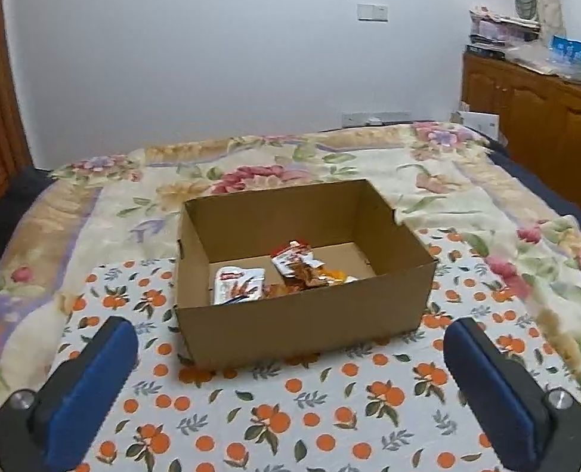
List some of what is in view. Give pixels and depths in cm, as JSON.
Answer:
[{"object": "open cardboard box", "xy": [308, 314], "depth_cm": 41.0}, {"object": "orange-print cloth", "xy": [284, 440], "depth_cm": 36.2}]

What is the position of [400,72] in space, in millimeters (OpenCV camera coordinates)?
(629, -925, 1877)

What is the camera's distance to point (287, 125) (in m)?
1.957

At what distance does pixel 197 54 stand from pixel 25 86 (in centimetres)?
100.6

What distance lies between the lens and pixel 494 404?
76 millimetres

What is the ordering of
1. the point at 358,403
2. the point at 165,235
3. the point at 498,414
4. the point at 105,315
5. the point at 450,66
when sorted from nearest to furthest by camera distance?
the point at 498,414, the point at 358,403, the point at 105,315, the point at 165,235, the point at 450,66

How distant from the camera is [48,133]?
168.4 centimetres

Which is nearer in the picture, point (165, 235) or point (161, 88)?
point (165, 235)

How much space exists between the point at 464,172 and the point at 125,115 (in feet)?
5.432

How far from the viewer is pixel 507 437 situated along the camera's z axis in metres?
0.068

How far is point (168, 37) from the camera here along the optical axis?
157.3 cm

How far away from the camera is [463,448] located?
13.04 inches

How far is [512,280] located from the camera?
574mm

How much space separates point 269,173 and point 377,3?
1.345m

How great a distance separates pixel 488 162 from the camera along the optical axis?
1.037 meters

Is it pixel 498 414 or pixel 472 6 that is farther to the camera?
pixel 472 6

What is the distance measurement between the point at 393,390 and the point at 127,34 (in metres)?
1.882

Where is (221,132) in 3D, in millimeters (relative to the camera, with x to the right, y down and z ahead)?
(-378, -556, 1910)
